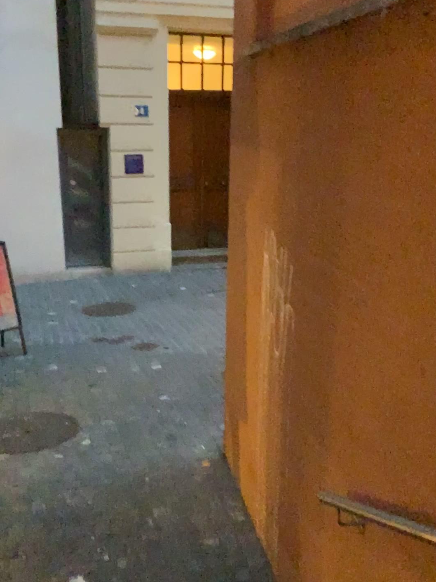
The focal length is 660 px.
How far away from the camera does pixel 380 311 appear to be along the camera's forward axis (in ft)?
6.42

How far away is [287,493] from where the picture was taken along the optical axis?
9.73 ft

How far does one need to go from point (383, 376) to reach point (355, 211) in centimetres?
53

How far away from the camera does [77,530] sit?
140 inches

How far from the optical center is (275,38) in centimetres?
288

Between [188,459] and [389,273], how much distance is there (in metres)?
2.79

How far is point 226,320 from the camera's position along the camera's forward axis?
4.04m

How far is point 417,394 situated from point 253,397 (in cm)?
180

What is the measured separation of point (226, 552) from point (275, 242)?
5.36 feet

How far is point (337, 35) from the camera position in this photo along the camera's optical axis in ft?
7.19

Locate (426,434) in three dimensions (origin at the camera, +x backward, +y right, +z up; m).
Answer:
(-1.70, 0.54, -0.37)

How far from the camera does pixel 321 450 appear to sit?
2477mm

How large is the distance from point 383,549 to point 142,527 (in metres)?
1.94

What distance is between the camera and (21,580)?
125 inches

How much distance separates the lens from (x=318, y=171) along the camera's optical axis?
2414mm

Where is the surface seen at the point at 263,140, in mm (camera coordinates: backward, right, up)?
(-3186, 217, 725)

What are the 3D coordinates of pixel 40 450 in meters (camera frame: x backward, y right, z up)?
(-4.41, -1.19, -1.07)
